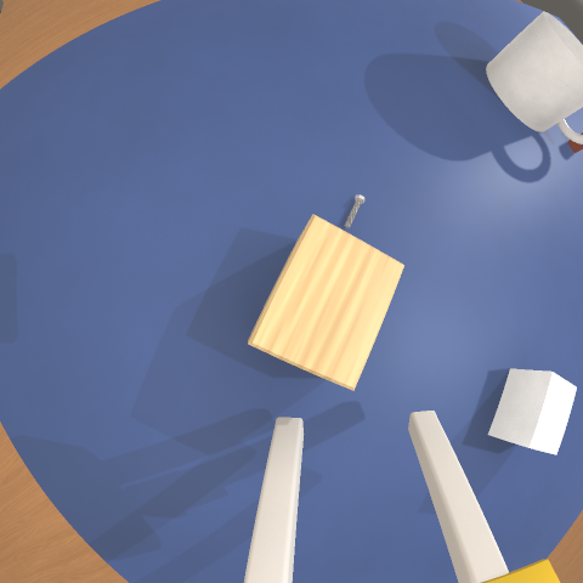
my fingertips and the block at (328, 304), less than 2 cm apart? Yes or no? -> no
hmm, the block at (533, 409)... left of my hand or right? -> right
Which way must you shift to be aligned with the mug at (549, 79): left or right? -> right
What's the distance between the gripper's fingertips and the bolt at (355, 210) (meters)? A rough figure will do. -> 0.10 m
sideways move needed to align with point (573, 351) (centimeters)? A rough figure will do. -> 19 cm right
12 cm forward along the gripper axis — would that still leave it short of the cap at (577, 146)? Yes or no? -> yes
